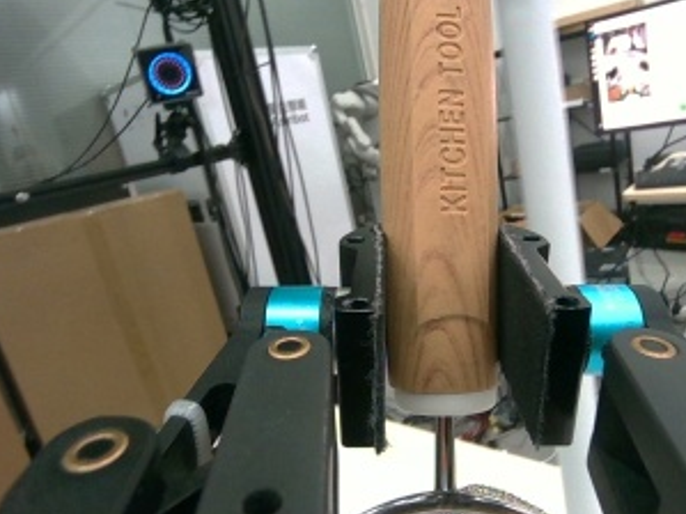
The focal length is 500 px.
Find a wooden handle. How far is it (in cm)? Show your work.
Location: (437, 17)
Opposite edges: (382, 184), (496, 184)
Size in the image = 496 − 382 = 114 px
True size ≈ 2.4 cm
Depth = focal length × true size / size in the image = 500 × 2.4 / 114 = 10.5 cm
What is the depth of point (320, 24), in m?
3.189
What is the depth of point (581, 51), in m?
2.766
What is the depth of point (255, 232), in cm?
153.0
